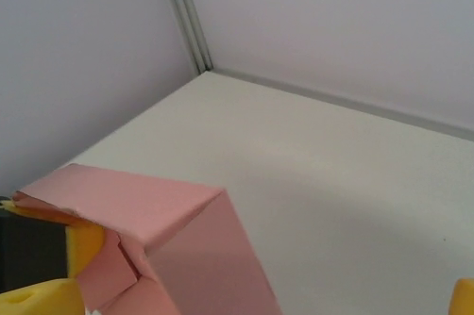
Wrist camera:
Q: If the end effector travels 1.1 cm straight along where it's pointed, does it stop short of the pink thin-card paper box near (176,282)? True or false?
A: True.
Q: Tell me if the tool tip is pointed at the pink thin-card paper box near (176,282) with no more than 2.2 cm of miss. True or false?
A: False.
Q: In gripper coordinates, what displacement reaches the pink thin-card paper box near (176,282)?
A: 3.2 cm left; 2.1 cm down; 2.5 cm forward.
